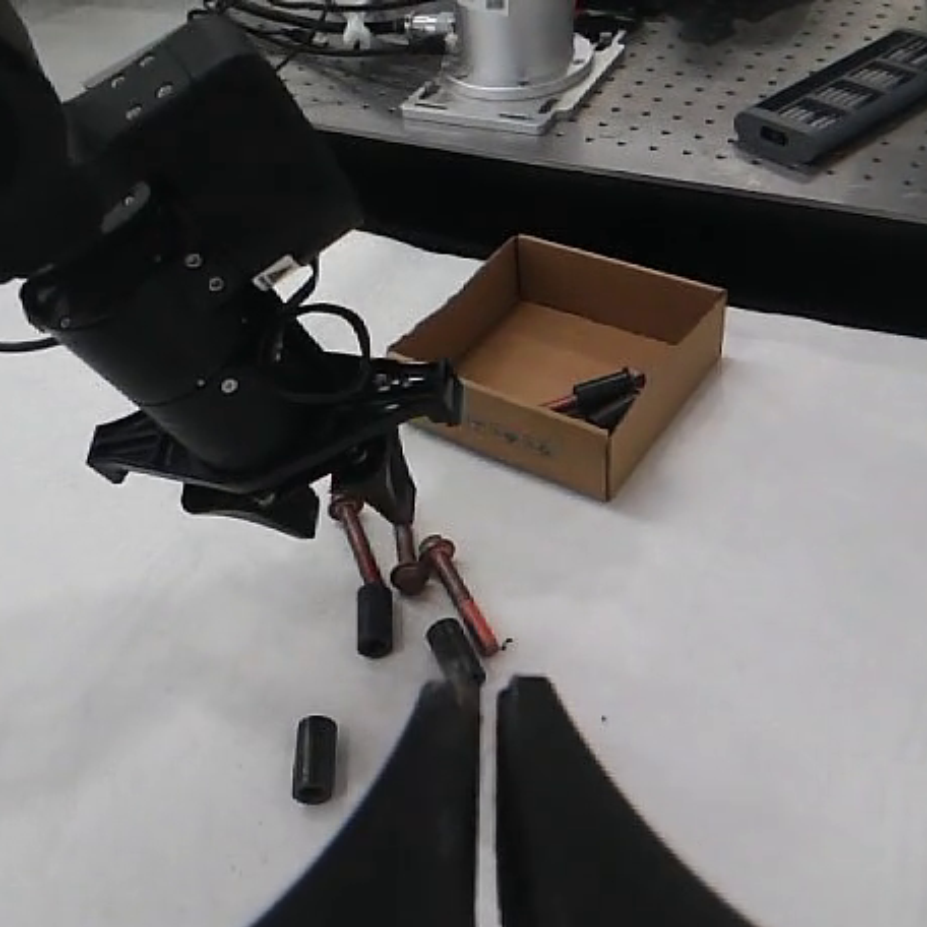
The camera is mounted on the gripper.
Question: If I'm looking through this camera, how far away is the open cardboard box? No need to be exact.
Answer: I'd estimate 0.54 m.

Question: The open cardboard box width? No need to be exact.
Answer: It measures about 0.16 m.

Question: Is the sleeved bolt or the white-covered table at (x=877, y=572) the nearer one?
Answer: The white-covered table is closer to the camera.

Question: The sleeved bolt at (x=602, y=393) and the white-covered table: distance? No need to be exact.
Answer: Around 0.17 m, point to point.

